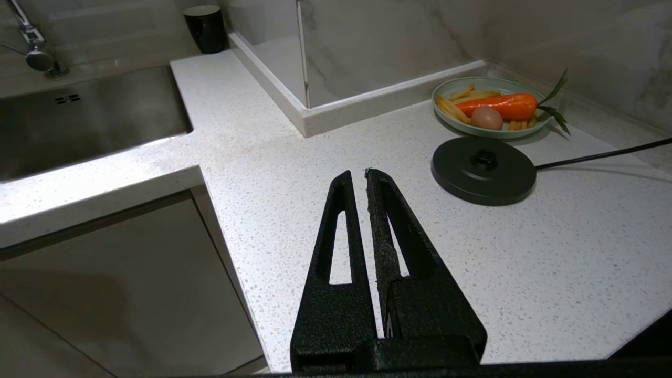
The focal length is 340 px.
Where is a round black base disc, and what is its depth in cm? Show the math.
Position in the image: (484, 171)
Edge pixels: (431, 164), (535, 178)
Apparent size = sqrt((535 - 431)^2 + (178 - 164)^2) = 105 px
Actual size: about 13.6 cm
Distance = focal length * actual size / apparent size = 340 * 13.6 / 105 = 44.0 cm
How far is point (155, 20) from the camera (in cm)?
85.2
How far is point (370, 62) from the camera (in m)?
0.551
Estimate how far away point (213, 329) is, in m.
0.809
